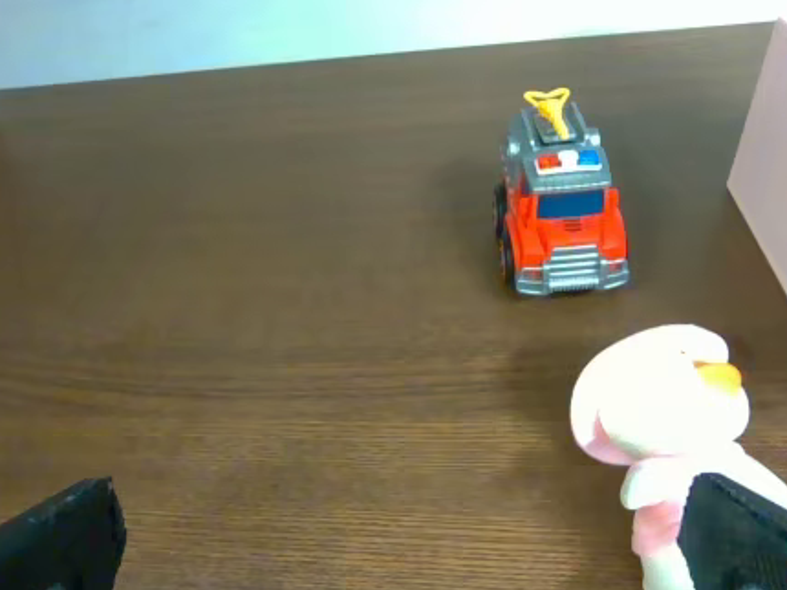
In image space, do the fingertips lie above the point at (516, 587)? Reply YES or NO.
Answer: YES.
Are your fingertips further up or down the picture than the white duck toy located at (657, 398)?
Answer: In the picture, the fingertips appear further down.
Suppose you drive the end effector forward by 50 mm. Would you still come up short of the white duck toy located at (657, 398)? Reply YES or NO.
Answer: YES
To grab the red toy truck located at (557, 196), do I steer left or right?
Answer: Right for the red toy truck located at (557, 196).
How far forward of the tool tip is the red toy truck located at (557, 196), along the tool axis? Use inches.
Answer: Approximately 8.0 in.
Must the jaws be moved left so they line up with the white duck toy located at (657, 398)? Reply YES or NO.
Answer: NO
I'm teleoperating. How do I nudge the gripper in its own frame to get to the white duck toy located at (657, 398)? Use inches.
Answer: Shift 3.6 in right, 2.1 in down and 4.2 in forward.
